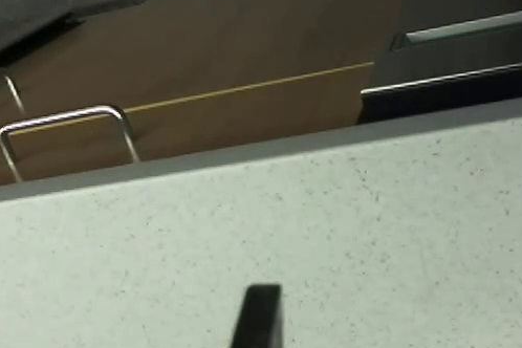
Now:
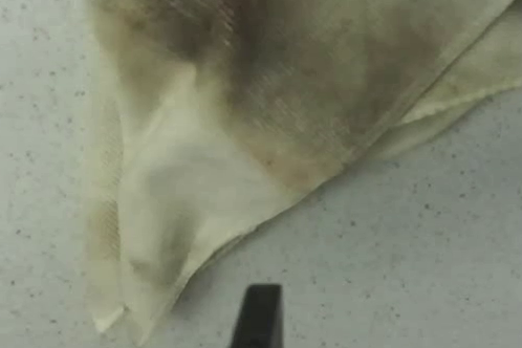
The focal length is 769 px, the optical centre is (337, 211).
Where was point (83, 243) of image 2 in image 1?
out of view
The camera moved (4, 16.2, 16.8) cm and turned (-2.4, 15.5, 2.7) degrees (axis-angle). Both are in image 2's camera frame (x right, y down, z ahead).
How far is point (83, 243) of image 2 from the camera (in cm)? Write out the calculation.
Same point in image 1: out of view, so can't triangulate
Depth ≈ 36.0 cm
